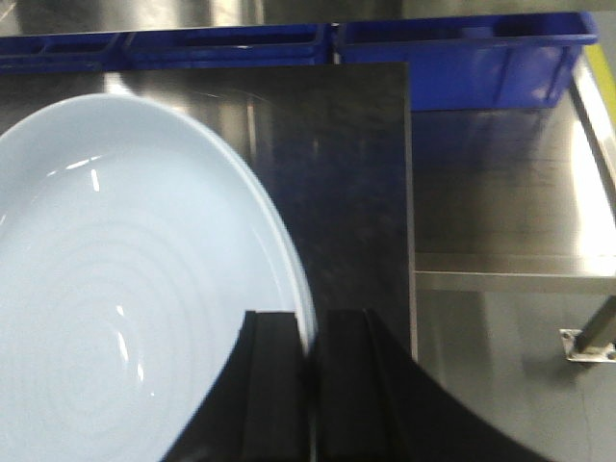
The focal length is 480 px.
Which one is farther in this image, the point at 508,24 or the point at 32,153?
the point at 508,24

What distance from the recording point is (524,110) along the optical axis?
1.04 meters

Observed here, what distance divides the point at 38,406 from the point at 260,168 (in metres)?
0.27

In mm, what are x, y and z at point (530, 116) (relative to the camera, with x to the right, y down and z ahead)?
(469, -207, 1020)

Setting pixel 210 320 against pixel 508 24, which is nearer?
pixel 210 320

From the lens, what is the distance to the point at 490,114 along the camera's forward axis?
3.424 feet

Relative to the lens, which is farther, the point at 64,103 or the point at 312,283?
the point at 312,283

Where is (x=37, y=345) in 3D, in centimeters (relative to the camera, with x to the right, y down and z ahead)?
(-9.6, 4.6, 17.3)

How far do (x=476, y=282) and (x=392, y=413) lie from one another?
29.57 inches

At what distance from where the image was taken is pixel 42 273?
178mm

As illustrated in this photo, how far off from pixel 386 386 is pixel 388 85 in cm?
40.7

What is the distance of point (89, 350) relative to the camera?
0.548ft

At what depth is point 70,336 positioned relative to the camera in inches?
6.70

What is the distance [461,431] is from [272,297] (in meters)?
0.08

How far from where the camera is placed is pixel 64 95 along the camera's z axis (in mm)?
512

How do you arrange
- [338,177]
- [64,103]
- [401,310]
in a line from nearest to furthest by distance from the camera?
[64,103] < [401,310] < [338,177]

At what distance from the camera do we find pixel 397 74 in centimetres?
46.5

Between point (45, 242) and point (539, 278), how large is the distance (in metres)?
0.74

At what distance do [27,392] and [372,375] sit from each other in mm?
138

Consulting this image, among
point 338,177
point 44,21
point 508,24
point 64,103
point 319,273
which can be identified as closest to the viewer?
point 64,103

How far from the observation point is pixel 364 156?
0.40 m

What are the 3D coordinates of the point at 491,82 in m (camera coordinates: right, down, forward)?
(0.373, -0.271, 0.986)

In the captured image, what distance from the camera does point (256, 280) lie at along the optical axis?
14.7 cm
